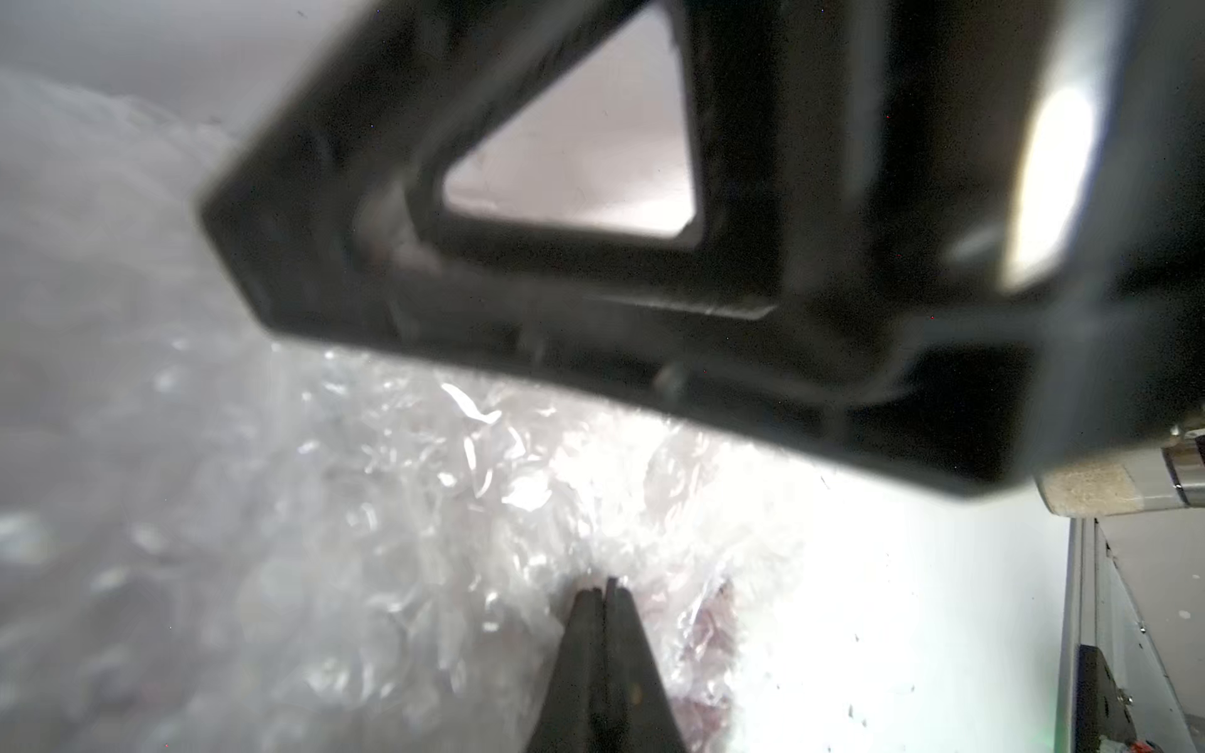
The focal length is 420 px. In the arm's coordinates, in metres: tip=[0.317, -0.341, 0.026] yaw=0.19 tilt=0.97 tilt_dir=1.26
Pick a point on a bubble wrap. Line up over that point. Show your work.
Bubble wrap: pixel (186, 537)
Where the gripper would land: (568, 600)
Offset right in the picture ≈ -0.074 m
Offset up in the picture ≈ 0.015 m
Picture right, in the arm's axes = (cos(yaw), sin(yaw)) = (cos(0.19), sin(0.19)) = (0.982, 0.189)
Picture up, in the arm's axes = (-sin(yaw), cos(yaw)) = (-0.189, 0.982)
Move = offset right × picture right + offset up × picture up = -0.074 × (0.982, 0.189) + 0.015 × (-0.189, 0.982) = (-0.076, 0.001) m
Target = tip + move = (0.317, -0.341) + (-0.076, 0.001) = (0.241, -0.340) m
Distance to move = √((-0.076)² + 0.001²) = 0.076 m
Lined up already (within 0.02 m)? 0.076 ≥ 0.02, so no
